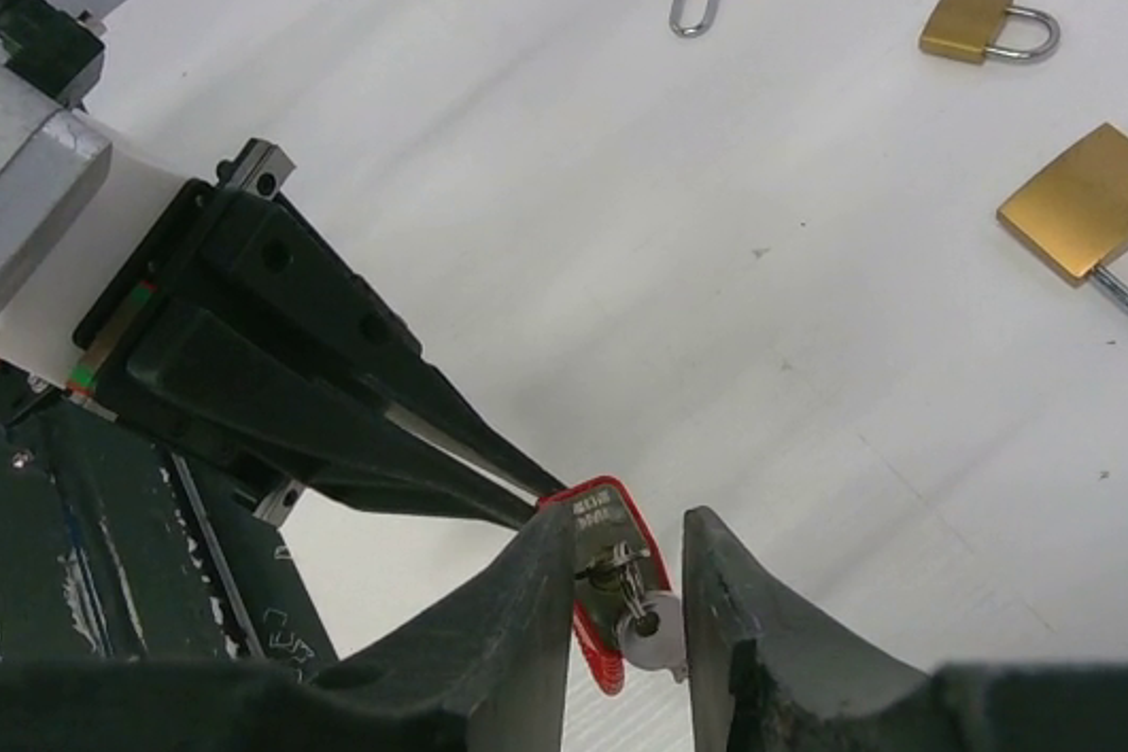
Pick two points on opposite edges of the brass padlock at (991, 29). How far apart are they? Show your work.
Real size ≈ 5.8 cm
Endpoints: (931, 17), (1056, 42)
Size in the image = √((1056 - 931)² + (42 - 17)²) = 127 px
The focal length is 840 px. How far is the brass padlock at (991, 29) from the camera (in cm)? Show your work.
Depth = focal length · real size / size in the image = 840 · 5.8 / 127 = 38.4 cm
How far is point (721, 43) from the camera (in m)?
0.446
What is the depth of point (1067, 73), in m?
0.375
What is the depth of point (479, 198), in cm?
45.5
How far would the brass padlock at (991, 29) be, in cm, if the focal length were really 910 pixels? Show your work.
Depth = focal length · real size / size in the image = 910 · 5.8 / 127 = 41.6 cm
